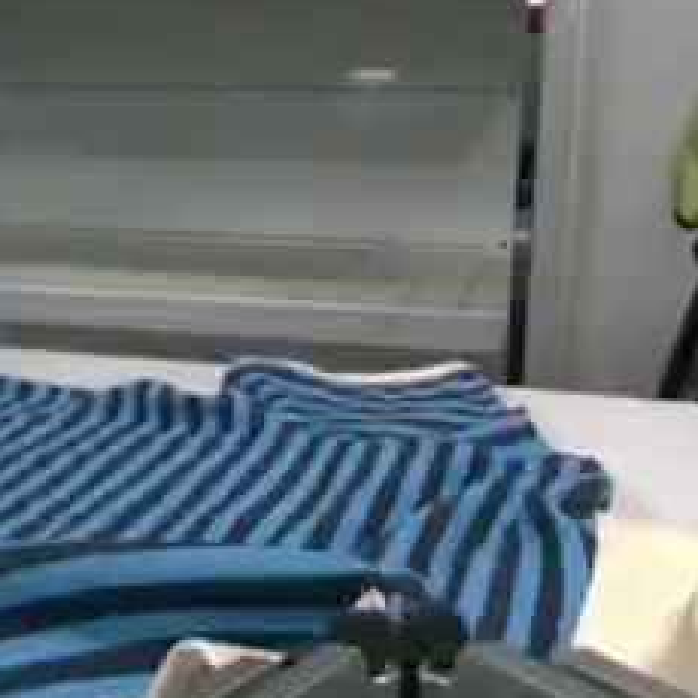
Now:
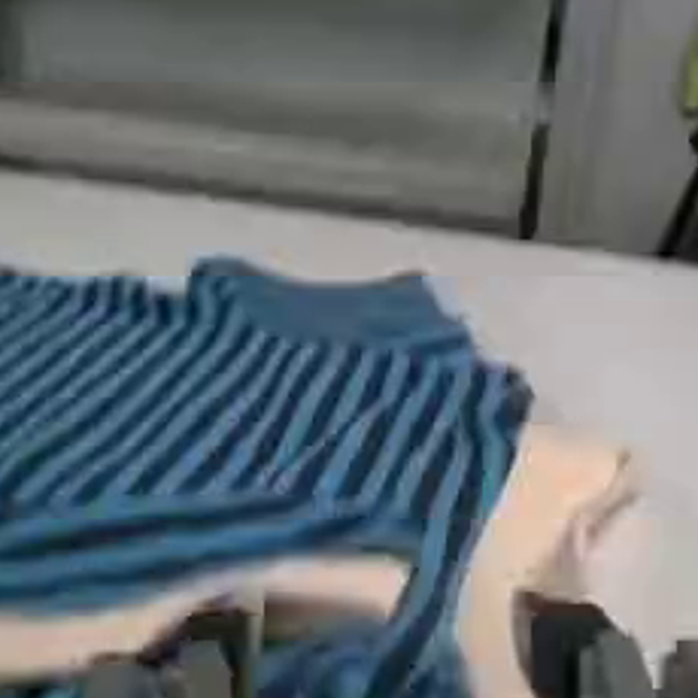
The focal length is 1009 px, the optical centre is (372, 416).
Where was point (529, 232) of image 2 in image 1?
[517, 365]
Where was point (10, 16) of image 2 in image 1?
out of view
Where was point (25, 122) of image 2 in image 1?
out of view
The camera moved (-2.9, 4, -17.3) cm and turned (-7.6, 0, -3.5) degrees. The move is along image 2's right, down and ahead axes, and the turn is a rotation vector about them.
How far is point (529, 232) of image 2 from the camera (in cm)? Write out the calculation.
Match in image 1: (517, 365)
Lens distortion: small
Corrected for the turn = (517, 365) rotated by (7.6, 0, 3.5) degrees = (526, 238)
Shift in y = 238 − 232 = 6 px, too small to triangulate
Depth by eye ≈ 106.9 cm
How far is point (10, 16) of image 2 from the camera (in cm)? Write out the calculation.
Match in image 1: out of view, so can't triangulate
Depth by eye ≈ 161.9 cm
